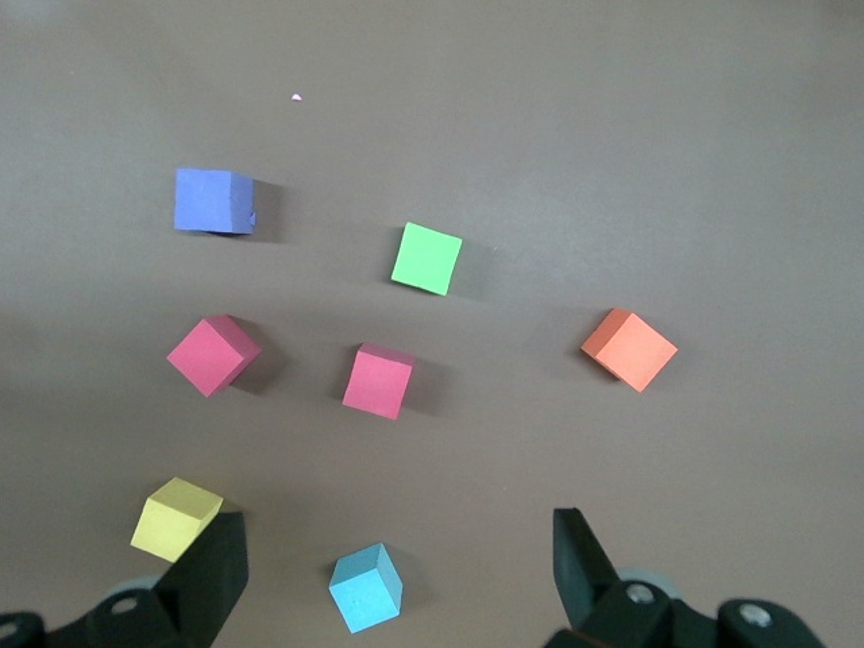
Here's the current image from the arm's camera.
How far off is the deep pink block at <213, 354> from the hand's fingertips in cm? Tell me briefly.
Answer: 43.9 cm in a straight line.
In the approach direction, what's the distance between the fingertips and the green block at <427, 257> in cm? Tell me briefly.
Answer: Estimated 37.2 cm.
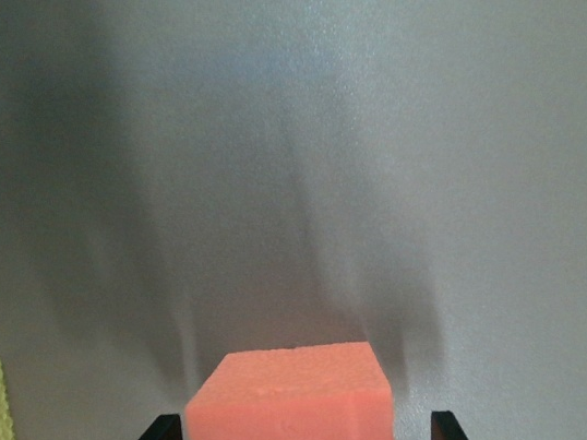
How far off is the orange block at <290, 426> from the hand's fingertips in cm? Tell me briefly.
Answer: 4.2 cm in a straight line.
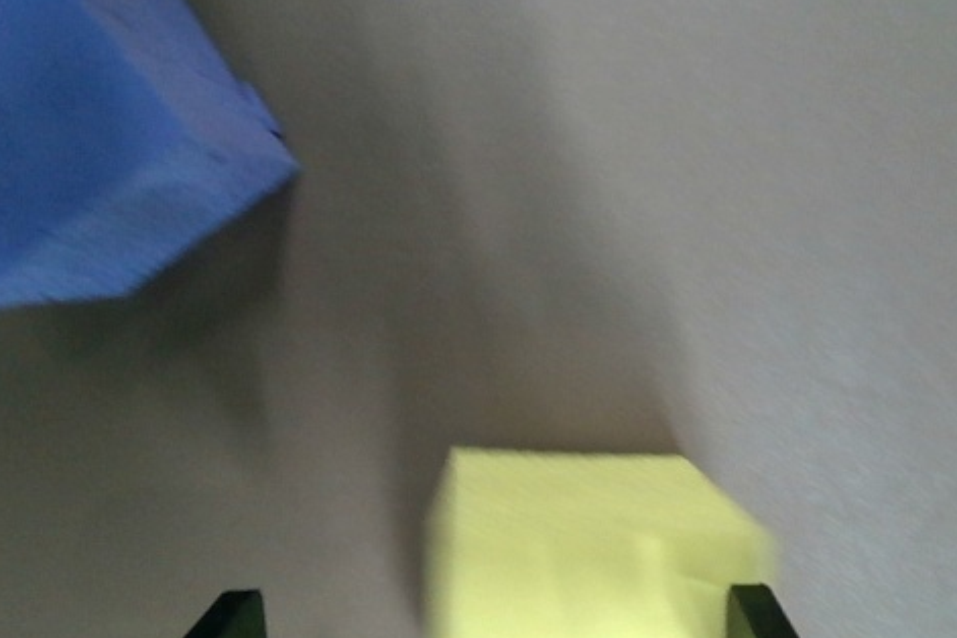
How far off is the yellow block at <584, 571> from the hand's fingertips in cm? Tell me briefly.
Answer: 2.8 cm in a straight line.
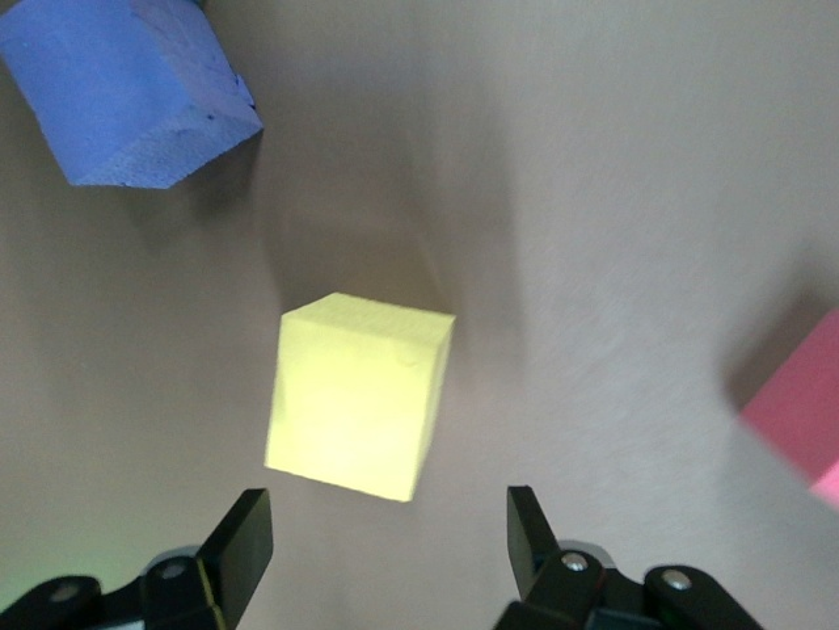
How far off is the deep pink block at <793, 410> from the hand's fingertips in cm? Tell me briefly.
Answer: 15.7 cm in a straight line.
